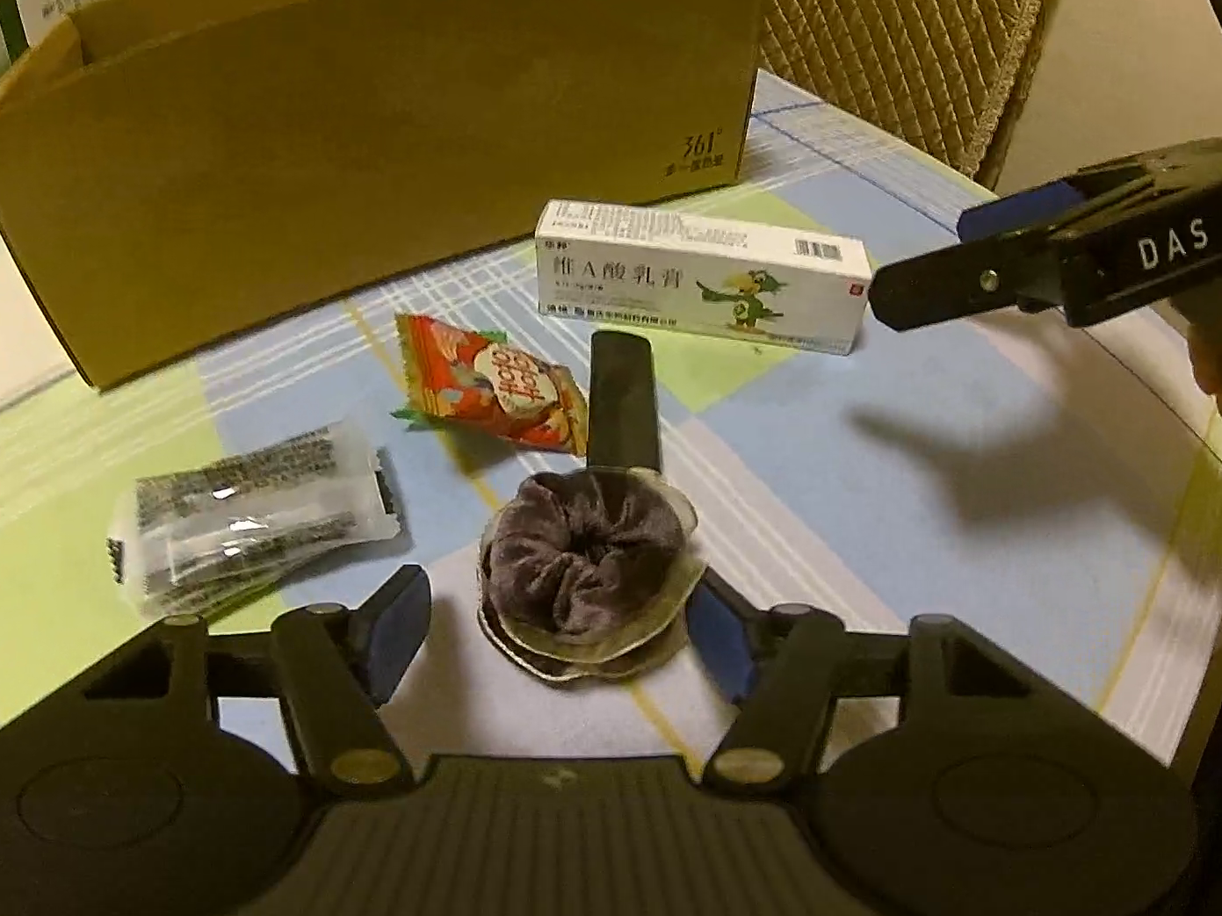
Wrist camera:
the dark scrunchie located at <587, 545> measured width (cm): 3.8
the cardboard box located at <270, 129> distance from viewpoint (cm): 19.8
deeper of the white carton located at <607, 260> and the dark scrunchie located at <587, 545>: white carton
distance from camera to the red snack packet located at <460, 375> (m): 0.191
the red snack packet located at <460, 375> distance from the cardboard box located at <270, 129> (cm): 11.4
